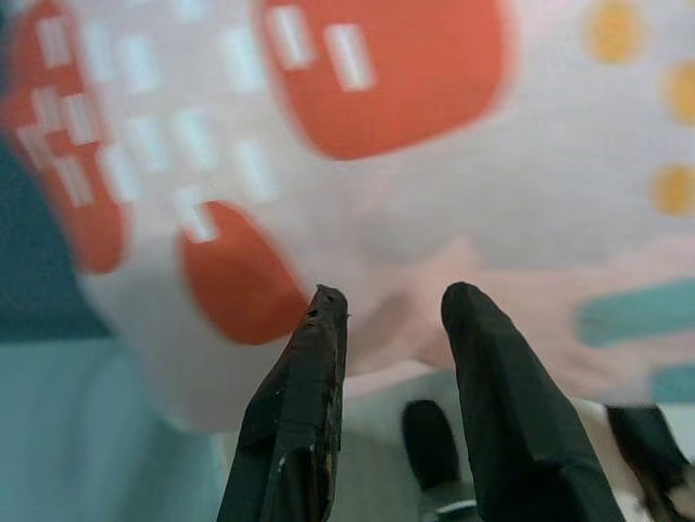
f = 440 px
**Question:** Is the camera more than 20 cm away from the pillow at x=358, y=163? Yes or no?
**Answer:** no

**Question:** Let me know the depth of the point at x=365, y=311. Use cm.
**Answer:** I'd say 14 cm.

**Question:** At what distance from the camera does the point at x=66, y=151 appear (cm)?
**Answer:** Around 13 cm.

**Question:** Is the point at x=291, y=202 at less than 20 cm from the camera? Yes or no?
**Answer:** yes

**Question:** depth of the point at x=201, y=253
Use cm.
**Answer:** That's 13 cm.

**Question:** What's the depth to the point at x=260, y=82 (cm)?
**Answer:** Maybe 11 cm.

